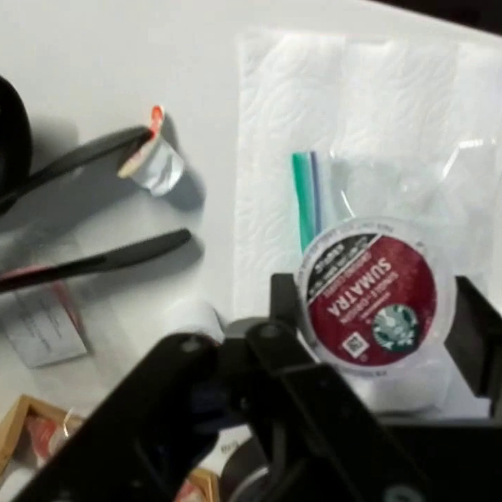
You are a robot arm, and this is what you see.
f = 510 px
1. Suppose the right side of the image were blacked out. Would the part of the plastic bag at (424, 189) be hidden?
yes
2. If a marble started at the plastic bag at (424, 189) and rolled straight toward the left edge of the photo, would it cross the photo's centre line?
yes
